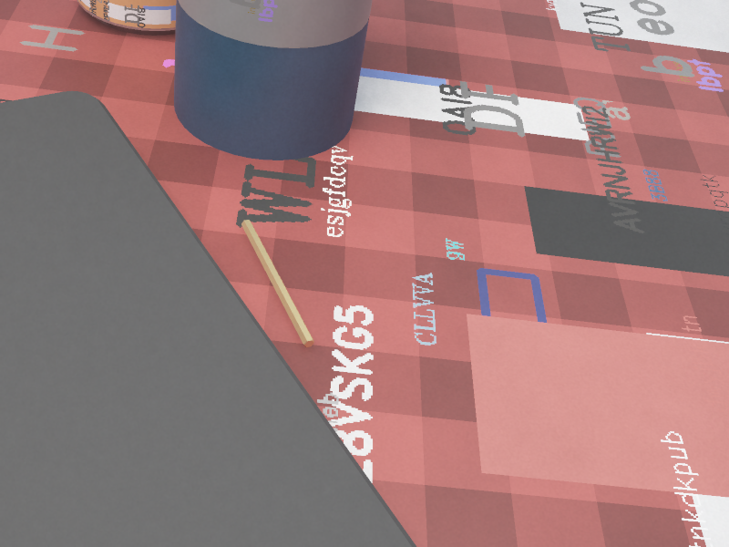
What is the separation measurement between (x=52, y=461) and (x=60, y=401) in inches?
0.64

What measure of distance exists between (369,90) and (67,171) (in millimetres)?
120

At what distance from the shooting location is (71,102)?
306mm

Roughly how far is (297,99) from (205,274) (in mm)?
74

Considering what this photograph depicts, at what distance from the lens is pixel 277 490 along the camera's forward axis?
0.695 feet

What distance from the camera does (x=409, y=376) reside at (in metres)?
0.26

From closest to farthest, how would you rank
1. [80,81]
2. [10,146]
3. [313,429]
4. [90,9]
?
1. [313,429]
2. [10,146]
3. [80,81]
4. [90,9]

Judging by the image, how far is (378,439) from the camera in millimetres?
241

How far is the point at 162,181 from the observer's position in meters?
0.30

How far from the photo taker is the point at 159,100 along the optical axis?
1.098 ft

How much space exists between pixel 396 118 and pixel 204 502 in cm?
17.8

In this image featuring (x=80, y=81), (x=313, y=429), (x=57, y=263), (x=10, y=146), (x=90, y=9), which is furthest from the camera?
(x=90, y=9)

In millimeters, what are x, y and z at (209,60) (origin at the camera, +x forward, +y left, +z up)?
(301, 46, 63)

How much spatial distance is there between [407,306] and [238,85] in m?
0.09

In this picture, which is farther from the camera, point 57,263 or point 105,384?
point 57,263

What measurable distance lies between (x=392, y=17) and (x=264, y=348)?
8.00 inches

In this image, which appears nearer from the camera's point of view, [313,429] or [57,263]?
[313,429]

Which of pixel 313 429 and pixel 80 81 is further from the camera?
pixel 80 81

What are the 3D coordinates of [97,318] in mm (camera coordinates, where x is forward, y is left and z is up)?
(241, 64, -11)

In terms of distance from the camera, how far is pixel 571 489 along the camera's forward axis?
239mm

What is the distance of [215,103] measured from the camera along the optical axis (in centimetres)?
30.9

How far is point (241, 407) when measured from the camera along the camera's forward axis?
0.23 meters

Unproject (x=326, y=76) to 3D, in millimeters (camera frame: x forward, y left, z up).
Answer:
(306, 11, 60)
